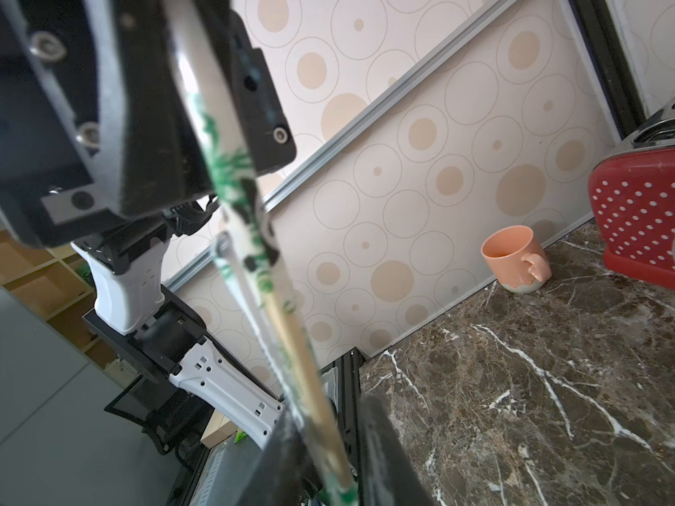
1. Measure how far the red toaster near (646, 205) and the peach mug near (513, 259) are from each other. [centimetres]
Roughly 17.8cm.
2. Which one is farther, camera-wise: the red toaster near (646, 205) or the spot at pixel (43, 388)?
The spot at pixel (43, 388).
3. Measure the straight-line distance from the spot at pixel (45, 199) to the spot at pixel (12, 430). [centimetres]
Roughly 263.7cm.
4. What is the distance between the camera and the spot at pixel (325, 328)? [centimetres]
Roughly 74.4cm.
